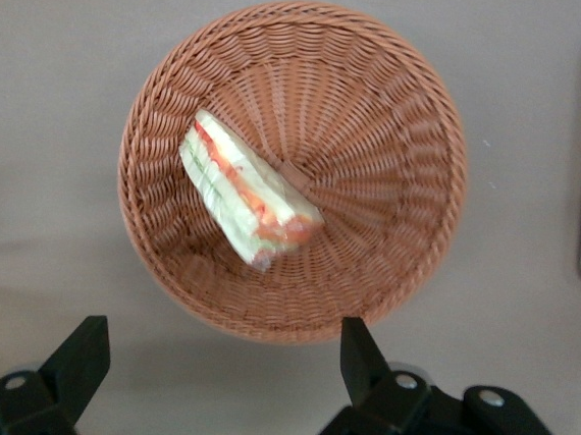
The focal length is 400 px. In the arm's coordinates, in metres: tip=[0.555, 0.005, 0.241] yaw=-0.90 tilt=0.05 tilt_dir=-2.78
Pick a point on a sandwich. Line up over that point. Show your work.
Sandwich: pixel (246, 192)
Where the gripper would land: (241, 237)
Error right in the image: about 0.003 m
Error up in the image: about 0.027 m
Image right, in the arm's axes = (cos(yaw), sin(yaw)) = (cos(-0.90), sin(-0.90)) = (0.622, -0.783)
Image up, in the arm's axes = (-sin(yaw), cos(yaw)) = (0.783, 0.622)
Move = error right * image right + error up * image up = 0.003 * (0.622, -0.783) + 0.027 * (0.783, 0.622) = (0.023, 0.014) m
New position = tip + move = (0.555, 0.005) + (0.023, 0.014) = (0.578, 0.019) m
Distance to move = sqrt(0.023^2 + 0.014^2) = 0.027 m
Lined up to begin with (within 0.02 m)? 0.027 >= 0.02, so no
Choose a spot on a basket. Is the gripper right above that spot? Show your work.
Basket: pixel (386, 78)
Where the gripper would land: (241, 237)
Error right in the image: about 0.121 m
Error up in the image: about 0.109 m
Image right, in the arm's axes = (cos(yaw), sin(yaw)) = (cos(-0.90), sin(-0.90)) = (0.622, -0.783)
Image up, in the arm's axes = (-sin(yaw), cos(yaw)) = (0.783, 0.622)
Move = error right * image right + error up * image up = 0.121 * (0.622, -0.783) + 0.109 * (0.783, 0.622) = (0.161, -0.027) m
New position = tip + move = (0.555, 0.005) + (0.161, -0.027) = (0.716, -0.022) m
Distance to move = sqrt(0.161^2 + (-0.027)^2) = 0.163 m
Lined up (within 0.02 m)? 0.163 >= 0.02, so no
